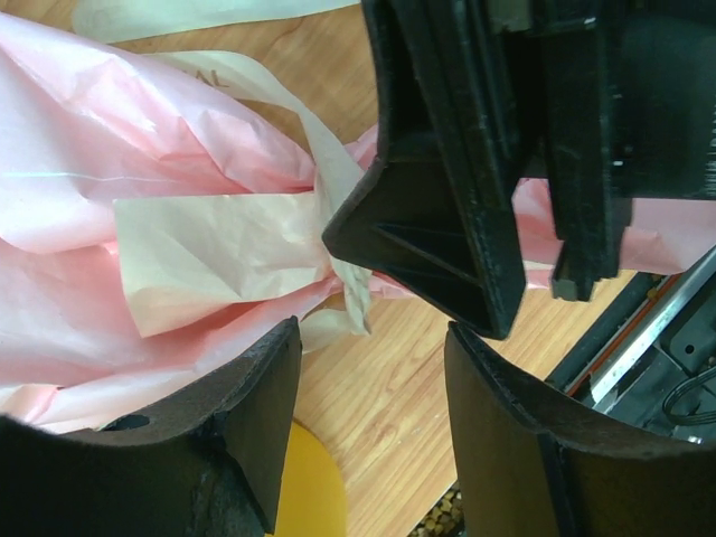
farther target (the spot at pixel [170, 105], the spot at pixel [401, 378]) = The spot at pixel [401, 378].
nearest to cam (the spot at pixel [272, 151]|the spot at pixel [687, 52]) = The spot at pixel [687, 52].
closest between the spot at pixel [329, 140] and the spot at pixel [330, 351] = The spot at pixel [329, 140].
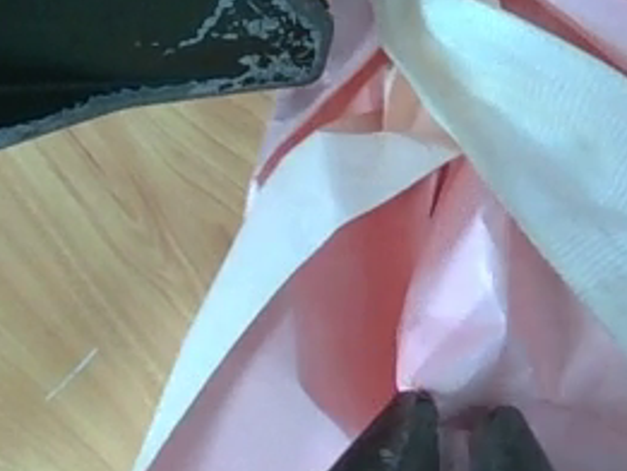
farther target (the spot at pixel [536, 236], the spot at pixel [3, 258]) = The spot at pixel [3, 258].
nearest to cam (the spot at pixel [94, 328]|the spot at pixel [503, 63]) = The spot at pixel [503, 63].
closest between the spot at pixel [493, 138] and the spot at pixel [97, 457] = The spot at pixel [493, 138].
